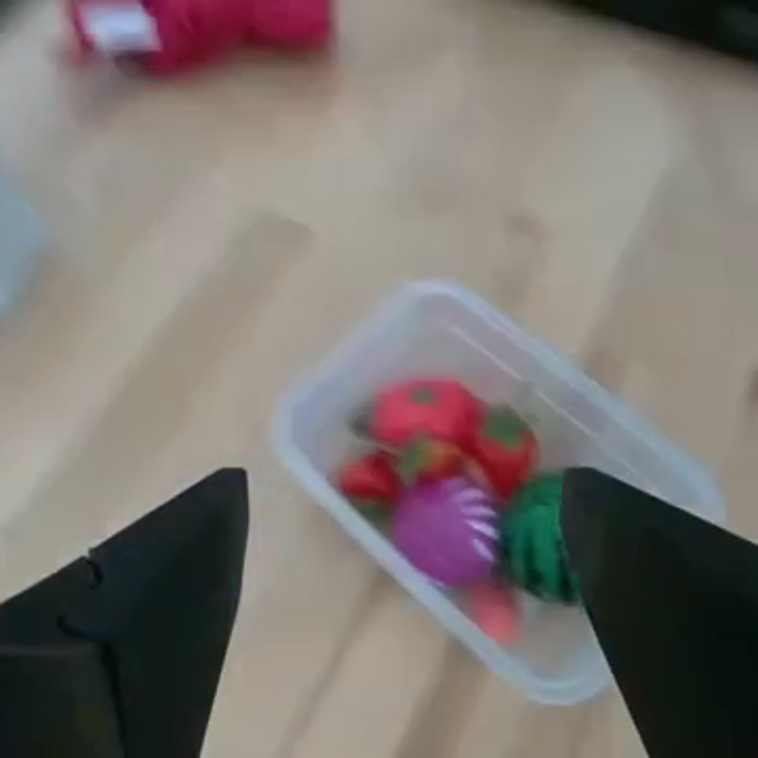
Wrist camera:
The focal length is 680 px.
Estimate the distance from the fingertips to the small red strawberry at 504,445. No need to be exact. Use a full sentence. The gap between the jaw tips and the small red strawberry at 504,445 is about 9 inches.
